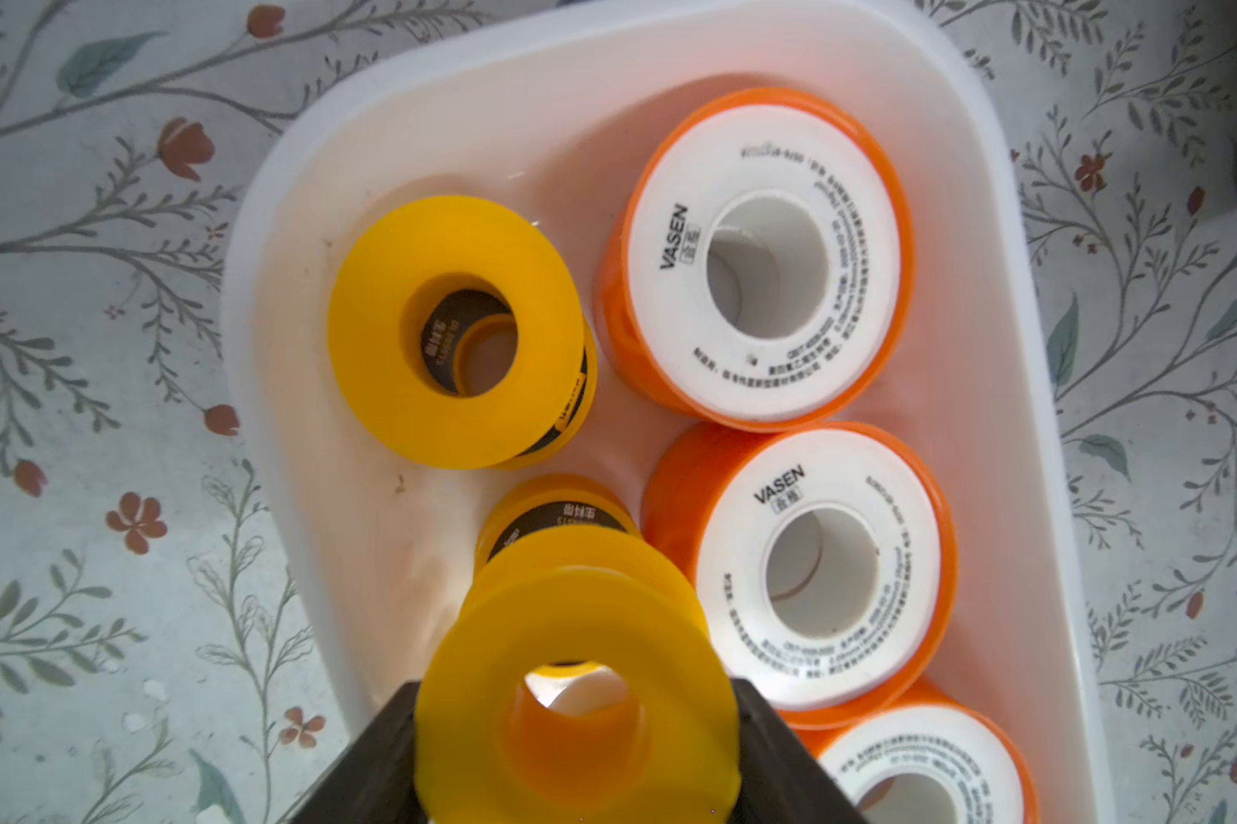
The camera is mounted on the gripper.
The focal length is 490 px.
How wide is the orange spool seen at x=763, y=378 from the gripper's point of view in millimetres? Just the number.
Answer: 74
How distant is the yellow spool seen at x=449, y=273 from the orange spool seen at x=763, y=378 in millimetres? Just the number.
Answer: 78
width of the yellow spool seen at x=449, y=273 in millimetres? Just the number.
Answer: 58
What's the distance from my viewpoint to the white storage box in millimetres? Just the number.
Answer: 125
